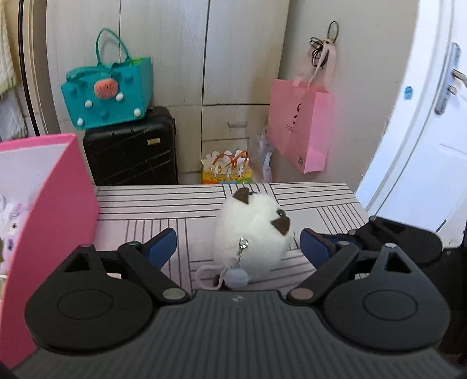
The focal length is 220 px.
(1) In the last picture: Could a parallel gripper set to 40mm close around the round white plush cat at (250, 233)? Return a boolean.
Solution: false
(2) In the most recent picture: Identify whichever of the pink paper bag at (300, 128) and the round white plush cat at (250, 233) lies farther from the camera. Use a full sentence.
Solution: Of the pink paper bag at (300, 128) and the round white plush cat at (250, 233), the more remote from the camera is the pink paper bag.
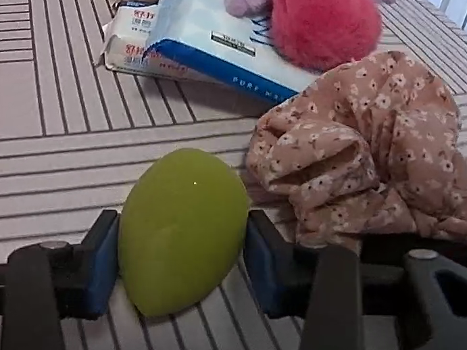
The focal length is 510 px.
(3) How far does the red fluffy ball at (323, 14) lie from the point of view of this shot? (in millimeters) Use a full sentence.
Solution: In this image, the depth of the red fluffy ball at (323, 14) is roughly 218mm.
